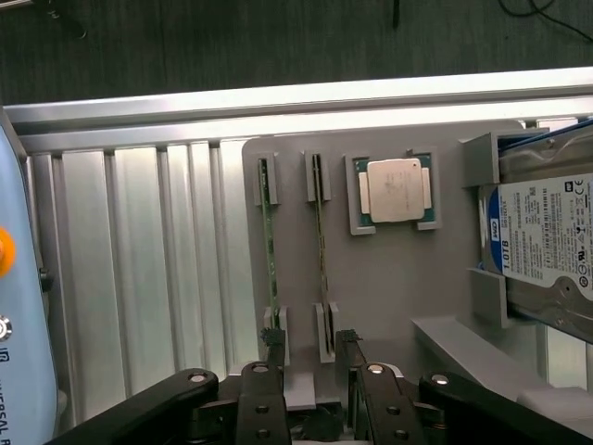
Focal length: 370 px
Report the depth value at the surface at 335,253. (Unit: m)
Answer: 0.267
What's the depth to the surface at 205,94? (Unit: m)
Answer: 0.271
Looking at this photo, what's the depth of the chip at 320,241? (Unit: m)
Answer: 0.259
At what distance from the camera does the surface at 216,57 appear? (Unit: m)
Answer: 1.100
Which one is closer to the lens, the surface at 534,349 or the surface at 376,428, in this image?
Answer: surface at 376,428
